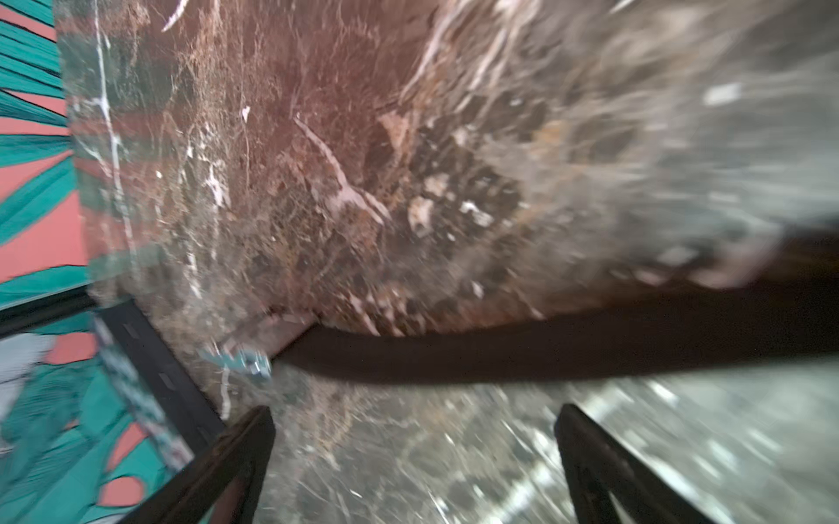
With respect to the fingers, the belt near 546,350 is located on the right.
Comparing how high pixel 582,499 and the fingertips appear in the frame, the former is lower.
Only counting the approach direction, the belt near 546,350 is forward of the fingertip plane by 2.9 cm.
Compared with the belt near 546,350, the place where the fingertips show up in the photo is lower.
